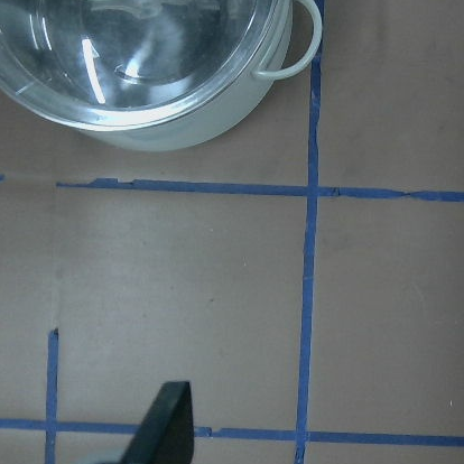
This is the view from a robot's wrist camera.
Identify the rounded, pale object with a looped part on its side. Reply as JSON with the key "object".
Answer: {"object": "pot"}
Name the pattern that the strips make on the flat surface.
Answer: A grid of crossing lines
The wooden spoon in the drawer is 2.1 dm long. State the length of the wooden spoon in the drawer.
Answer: The wooden spoon in the drawer is 2.1 dm long.
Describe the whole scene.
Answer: A pale pot with a clear, shiny lid sits at the top left on a flat brownish-grey surface. Strips of blue tape cross the surface, and much of it is empty. A dark gripper part pokes in at the bottom edge.
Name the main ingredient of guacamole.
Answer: Avocado
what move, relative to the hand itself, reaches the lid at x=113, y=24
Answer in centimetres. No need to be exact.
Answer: Head 18 cm to the left, 18 cm up and 31 cm forward.
